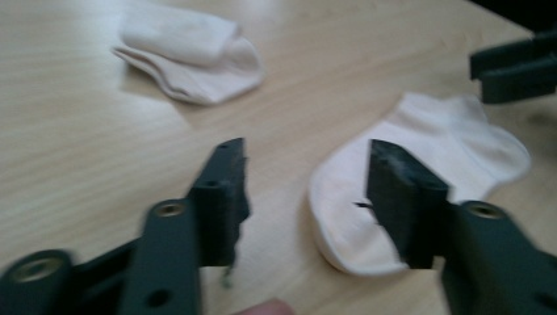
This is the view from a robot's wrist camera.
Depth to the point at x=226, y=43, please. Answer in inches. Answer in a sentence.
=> From where the picture was taken, the point at x=226, y=43 is about 8.0 in away.
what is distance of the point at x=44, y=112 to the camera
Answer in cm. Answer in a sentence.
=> The camera is separated from the point at x=44, y=112 by 15.9 cm.
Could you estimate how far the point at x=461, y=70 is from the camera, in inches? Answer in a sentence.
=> The depth of the point at x=461, y=70 is 11.5 in.
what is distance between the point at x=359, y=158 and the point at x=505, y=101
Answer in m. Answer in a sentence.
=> The Euclidean distance from the point at x=359, y=158 to the point at x=505, y=101 measures 0.114 m.
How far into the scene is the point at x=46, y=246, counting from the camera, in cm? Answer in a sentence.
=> From where the picture was taken, the point at x=46, y=246 is about 11.5 cm away.
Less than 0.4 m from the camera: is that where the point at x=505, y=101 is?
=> yes
